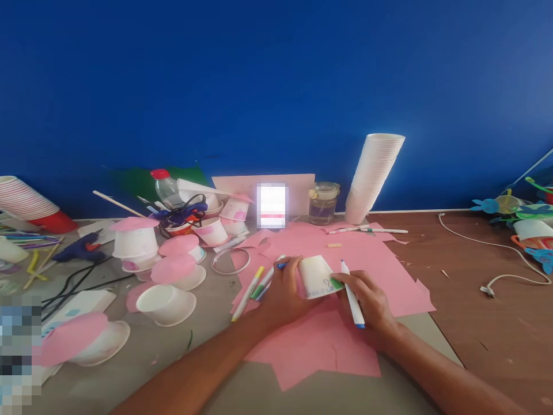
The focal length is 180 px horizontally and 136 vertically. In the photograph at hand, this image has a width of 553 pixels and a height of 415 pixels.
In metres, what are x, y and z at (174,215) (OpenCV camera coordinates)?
(-0.218, 0.023, 0.414)

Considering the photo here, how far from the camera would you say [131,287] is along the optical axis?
0.397m

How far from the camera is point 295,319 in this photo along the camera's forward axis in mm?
280

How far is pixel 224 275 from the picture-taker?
40.1 cm

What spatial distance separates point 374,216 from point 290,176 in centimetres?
30.5

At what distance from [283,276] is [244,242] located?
187mm

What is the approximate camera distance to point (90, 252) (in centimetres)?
48.2

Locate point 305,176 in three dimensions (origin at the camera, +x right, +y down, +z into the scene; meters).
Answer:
(0.074, -0.105, 0.463)

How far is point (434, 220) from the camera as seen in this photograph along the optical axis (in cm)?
50.5

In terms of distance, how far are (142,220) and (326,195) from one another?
383 mm

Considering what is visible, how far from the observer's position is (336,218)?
1.792 ft

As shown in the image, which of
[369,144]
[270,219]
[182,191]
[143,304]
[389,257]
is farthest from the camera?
[270,219]

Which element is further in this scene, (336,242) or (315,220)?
(315,220)

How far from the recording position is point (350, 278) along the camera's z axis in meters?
0.267

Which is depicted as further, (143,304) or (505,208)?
(505,208)

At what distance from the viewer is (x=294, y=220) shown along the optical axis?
0.550 metres

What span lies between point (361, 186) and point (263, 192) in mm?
243

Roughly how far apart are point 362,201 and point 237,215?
313 millimetres

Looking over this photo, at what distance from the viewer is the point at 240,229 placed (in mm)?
505

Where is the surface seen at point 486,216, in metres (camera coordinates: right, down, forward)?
(0.629, 0.036, 0.498)

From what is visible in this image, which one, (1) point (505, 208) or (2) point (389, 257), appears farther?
(1) point (505, 208)

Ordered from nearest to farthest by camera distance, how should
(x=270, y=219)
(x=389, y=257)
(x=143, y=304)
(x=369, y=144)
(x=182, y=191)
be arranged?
(x=143, y=304) → (x=369, y=144) → (x=389, y=257) → (x=182, y=191) → (x=270, y=219)

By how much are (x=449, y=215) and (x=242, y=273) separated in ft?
2.052
